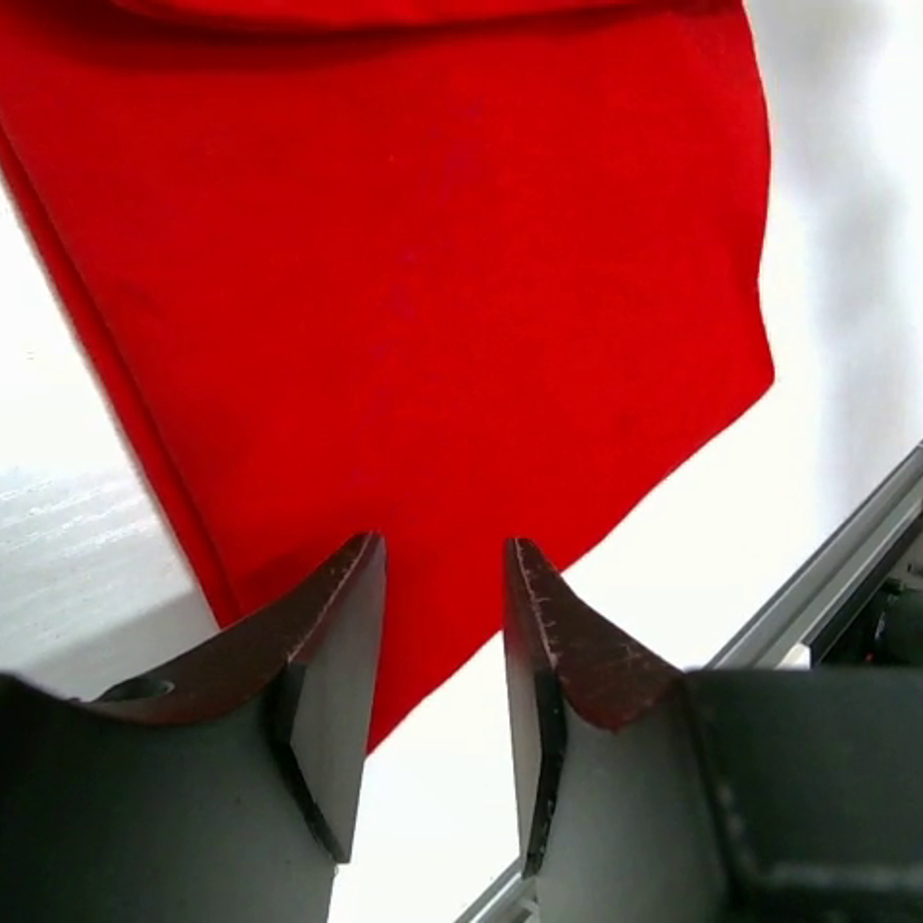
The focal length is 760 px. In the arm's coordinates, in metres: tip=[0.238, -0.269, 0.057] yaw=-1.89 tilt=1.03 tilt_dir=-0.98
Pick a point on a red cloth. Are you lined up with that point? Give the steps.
Red cloth: pixel (408, 277)
Going straight down, the gripper lands at: (316, 521)
Error right in the image ≈ 0.027 m
Error up in the image ≈ 0.057 m
Image right, in the arm's axes = (cos(yaw), sin(yaw)) = (cos(-1.89), sin(-1.89)) = (-0.314, -0.949)
Image up, in the arm's axes = (-sin(yaw), cos(yaw)) = (0.949, -0.314)
Move = error right × image right + error up × image up = 0.027 × (-0.314, -0.949) + 0.057 × (0.949, -0.314) = (0.046, -0.044) m
New position = tip + move = (0.238, -0.269) + (0.046, -0.044) = (0.284, -0.313) m
Distance to move = √(0.046² + (-0.044)²) = 0.064 m
Lined up (within 0.02 m)? 0.064 ≥ 0.02, so no
